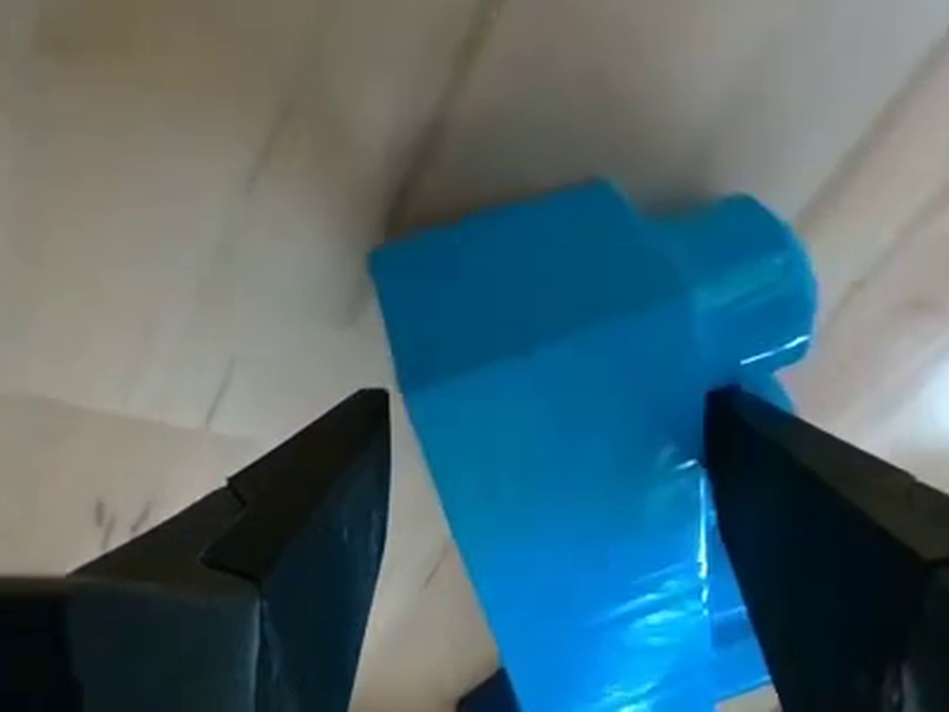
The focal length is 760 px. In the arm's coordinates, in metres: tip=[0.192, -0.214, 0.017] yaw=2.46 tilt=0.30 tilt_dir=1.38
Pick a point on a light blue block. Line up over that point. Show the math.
Light blue block: at (589, 420)
Spot straight below the gripper: (547, 423)
Offset right in the picture ≈ 0.003 m
Offset up in the picture ≈ 0.008 m
Picture right, in the arm's axes = (cos(yaw), sin(yaw)) = (cos(2.46), sin(2.46)) = (-0.777, 0.630)
Picture up, in the arm's axes = (-sin(yaw), cos(yaw)) = (-0.630, -0.777)
Move = offset right · picture right + offset up · picture up = 0.003 · (-0.777, 0.630) + 0.008 · (-0.630, -0.777) = (-0.007, -0.004) m
New position = tip + move = (0.192, -0.214) + (-0.007, -0.004) = (0.185, -0.218) m
Distance to move = √((-0.007)² + (-0.004)²) = 0.008 m
Lined up before moving (within 0.02 m)? 0.008 < 0.02, so yes
